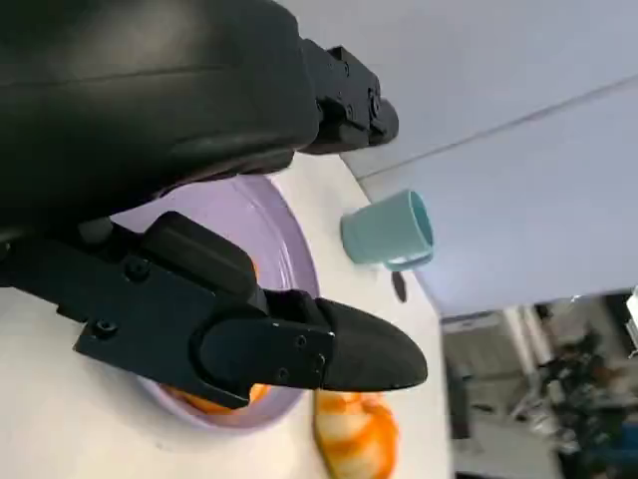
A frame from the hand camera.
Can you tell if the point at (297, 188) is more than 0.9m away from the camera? no
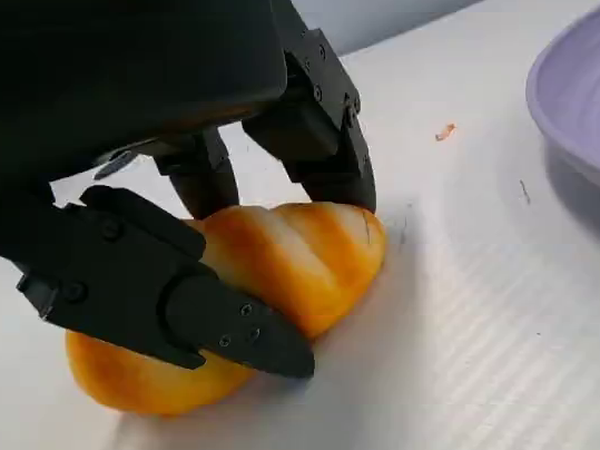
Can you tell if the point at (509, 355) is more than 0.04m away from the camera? yes
